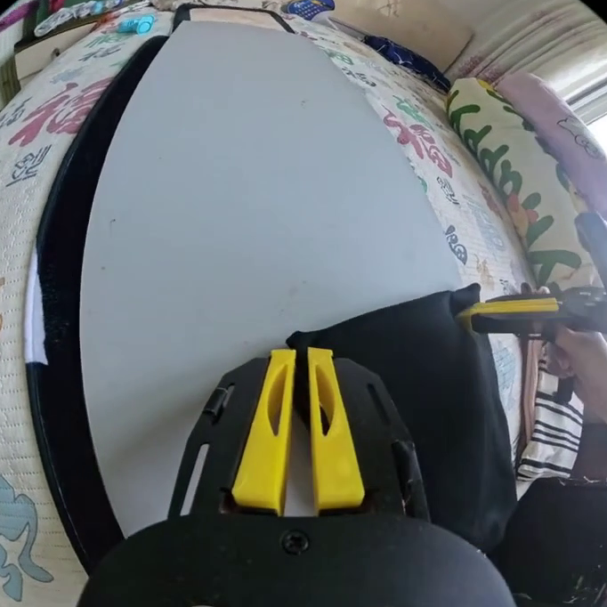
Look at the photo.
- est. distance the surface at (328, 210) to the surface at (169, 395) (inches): 11
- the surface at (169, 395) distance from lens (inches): 7
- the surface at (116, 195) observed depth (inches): 9
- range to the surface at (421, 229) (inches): 16
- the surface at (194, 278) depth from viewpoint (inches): 9
